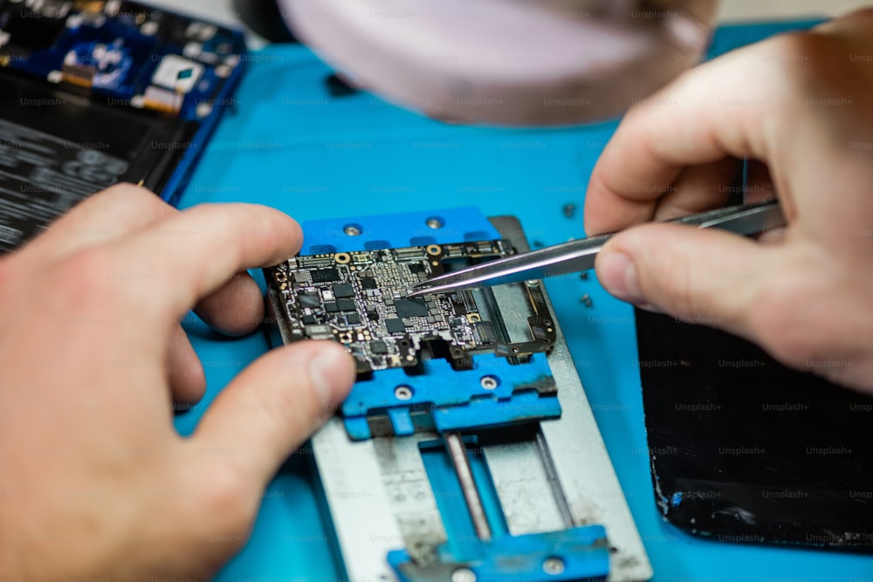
From where the picture was taken, the metal tweezers is about 305 mm away.
